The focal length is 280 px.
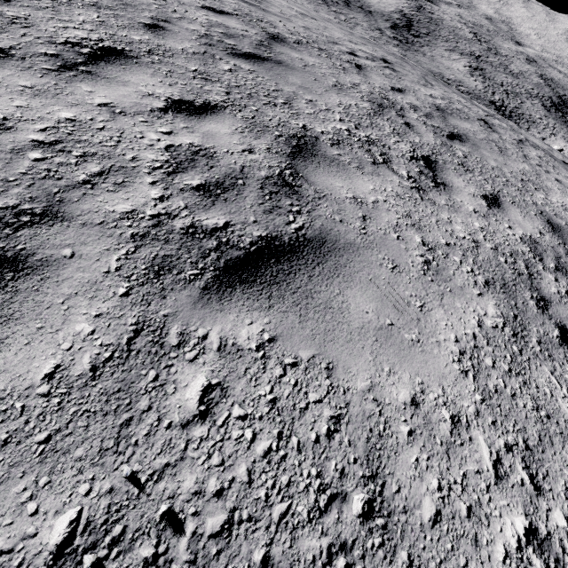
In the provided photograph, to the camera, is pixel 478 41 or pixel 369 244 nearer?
pixel 369 244

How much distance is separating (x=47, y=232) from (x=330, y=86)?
5.00 meters

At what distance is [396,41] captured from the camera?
52156 mm

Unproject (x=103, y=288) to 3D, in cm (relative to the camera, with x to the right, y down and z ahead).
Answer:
(-89, 2, 141)

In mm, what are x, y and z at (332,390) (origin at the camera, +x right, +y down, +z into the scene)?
(255, 559, 1498)

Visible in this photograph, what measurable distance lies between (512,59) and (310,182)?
117055 mm

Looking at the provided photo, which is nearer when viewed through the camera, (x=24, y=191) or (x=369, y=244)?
(x=24, y=191)

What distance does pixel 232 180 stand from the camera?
228 centimetres

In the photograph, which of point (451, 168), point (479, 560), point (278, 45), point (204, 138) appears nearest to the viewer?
point (479, 560)

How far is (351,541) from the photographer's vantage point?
3.74 ft

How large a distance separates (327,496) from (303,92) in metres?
4.74

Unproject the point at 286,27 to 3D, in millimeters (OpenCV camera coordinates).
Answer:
(51, -5856, 6473)

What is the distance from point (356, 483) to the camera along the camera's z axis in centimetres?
127

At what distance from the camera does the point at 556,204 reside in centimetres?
507

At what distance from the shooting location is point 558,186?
5.96m

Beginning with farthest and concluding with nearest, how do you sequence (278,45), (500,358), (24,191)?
(278,45), (500,358), (24,191)

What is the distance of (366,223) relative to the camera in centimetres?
257

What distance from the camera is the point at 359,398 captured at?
152 cm

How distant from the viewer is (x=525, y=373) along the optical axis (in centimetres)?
209

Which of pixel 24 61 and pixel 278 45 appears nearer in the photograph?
pixel 24 61

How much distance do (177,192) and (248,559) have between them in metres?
1.99

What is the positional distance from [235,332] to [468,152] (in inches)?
232

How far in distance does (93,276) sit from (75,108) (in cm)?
161
